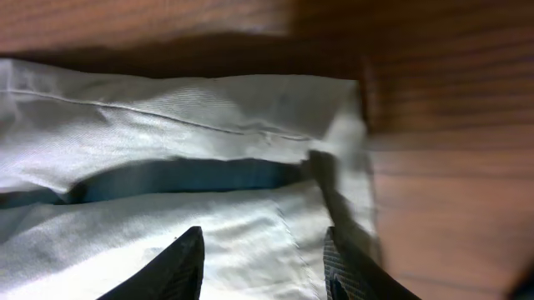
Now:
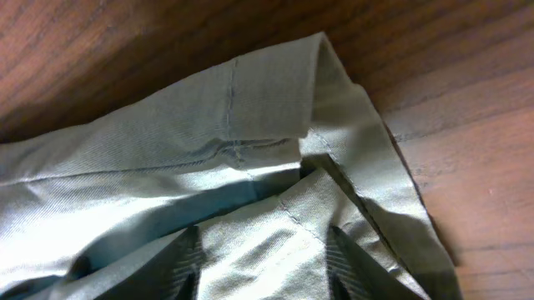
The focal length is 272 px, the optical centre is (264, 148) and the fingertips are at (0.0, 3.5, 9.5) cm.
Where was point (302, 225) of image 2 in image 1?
[283, 219]
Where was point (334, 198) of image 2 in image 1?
[316, 206]
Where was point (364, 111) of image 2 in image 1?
[359, 141]
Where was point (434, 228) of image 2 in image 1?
[377, 247]
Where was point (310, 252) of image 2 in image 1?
[280, 242]
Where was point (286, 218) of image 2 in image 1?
[273, 209]
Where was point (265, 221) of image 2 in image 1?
[255, 205]
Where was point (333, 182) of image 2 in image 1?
[320, 193]
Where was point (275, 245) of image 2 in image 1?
[255, 229]
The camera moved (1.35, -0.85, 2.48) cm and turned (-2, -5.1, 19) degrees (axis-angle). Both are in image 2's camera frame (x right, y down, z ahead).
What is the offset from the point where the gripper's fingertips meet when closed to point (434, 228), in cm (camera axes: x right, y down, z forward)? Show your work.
Match in image 1: (377, 247)
Lens distortion: small
Without the rotation = (377, 247) rotated by (2, 5.1, -19) degrees = (431, 193)
Shift in y = 193 - 228 = -35 px
Pixels from centre = 193 - 148 = 45 px
Depth = (focal length * move down - pixels from centre * move ahead) / shift = (272 * (-0.85) - 45 * 2.48) / (-35) = (-231.2 - 111.6) / (-35) = -342.8 / (-35) = 9.8 cm
Right of the camera = (x - centre x) * depth / focal length = (434 - 264) * 9.8 / 272 = 6.1 cm
Down from the camera = (y - centre y) * depth / focal length = (228 - 148) * 9.8 / 272 = 2.9 cm
From the fingertips = (right, down, depth) - fingertips = (6.1, 2.9, 9.8) - (0.0, 3.5, 9.5) = (6.1, -0.6, 0.3) cm
Between the fingers? no
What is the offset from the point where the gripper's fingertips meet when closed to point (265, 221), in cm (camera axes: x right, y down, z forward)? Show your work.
Match in image 1: (255, 205)
Lens distortion: small
Without the rotation = (255, 205) rotated by (2, 5.1, -19) degrees = (296, 191)
Shift in x = 296 - 265 = 31 px
Pixels from centre = 296 - 264 = 32 px
Depth = (focal length * move right - pixels from centre * move ahead) / shift = (272 * 1.35 - 32 * 2.48) / 31 = (367.2 - 79.36) / 31 = 287.84 / 31 = 9.3 cm
Right of the camera = (x - centre x) * depth / focal length = (265 - 264) * 9.3 / 272 = 0.0 cm
Down from the camera = (y - centre y) * depth / focal length = (221 - 148) * 9.3 / 272 = 2.5 cm
From the fingertips = (right, down, depth) - fingertips = (0.0, 2.5, 9.3) - (0.0, 3.5, 9.5) = (0.0, -1.0, -0.2) cm
Between the fingers? yes
